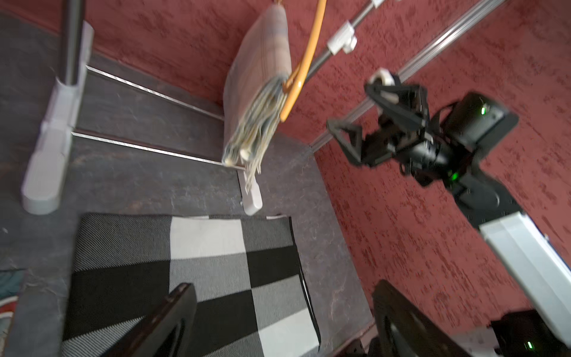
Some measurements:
distance, fingertips to the cloth at (137,254)	13.7 inches.
